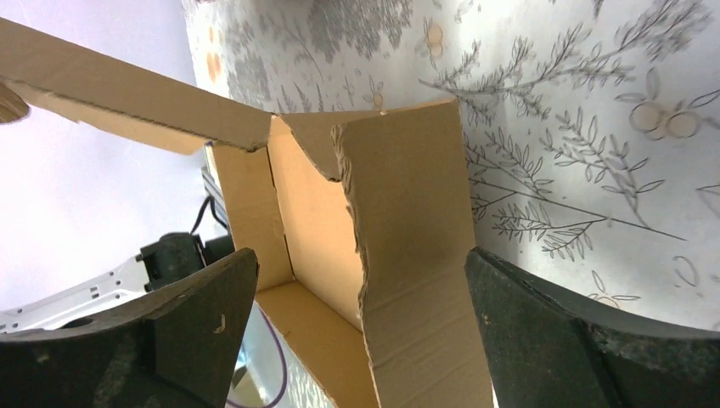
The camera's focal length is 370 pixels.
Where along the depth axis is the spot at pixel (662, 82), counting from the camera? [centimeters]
It's about 11.7 cm away.
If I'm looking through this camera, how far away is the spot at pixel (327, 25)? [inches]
Around 10.4 in.
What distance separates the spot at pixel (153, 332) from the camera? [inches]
It's about 3.0 in away.
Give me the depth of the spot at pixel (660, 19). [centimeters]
The camera is 11.4 cm from the spot at pixel (660, 19).
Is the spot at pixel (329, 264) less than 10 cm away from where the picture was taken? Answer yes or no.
No.
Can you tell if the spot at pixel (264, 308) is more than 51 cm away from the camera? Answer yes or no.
No.
